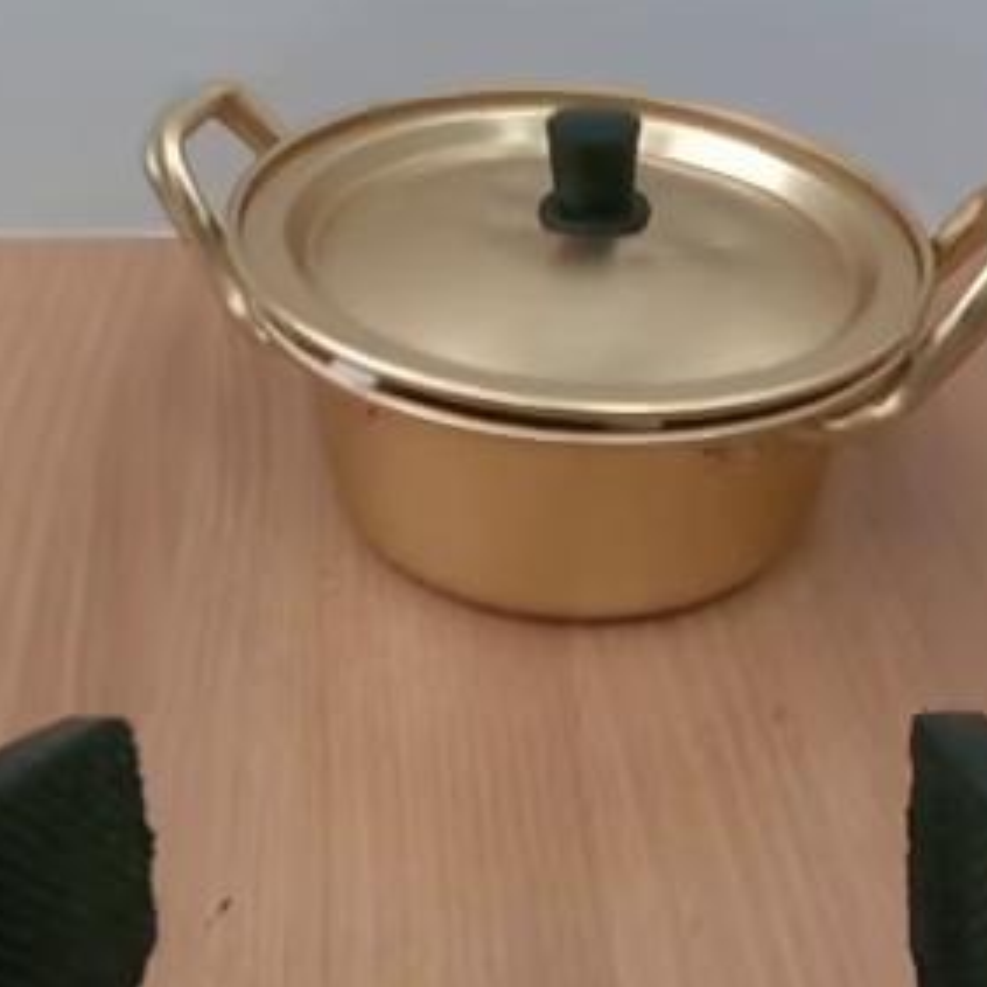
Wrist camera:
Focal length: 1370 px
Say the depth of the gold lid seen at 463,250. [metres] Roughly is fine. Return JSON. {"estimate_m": 0.32}
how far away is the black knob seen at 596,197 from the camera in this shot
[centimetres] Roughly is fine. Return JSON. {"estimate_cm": 32}
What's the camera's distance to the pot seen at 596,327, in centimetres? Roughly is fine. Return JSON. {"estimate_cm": 30}
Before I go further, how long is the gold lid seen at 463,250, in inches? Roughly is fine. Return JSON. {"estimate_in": 6}
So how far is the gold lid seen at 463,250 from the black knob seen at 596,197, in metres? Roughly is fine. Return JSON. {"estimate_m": 0.03}
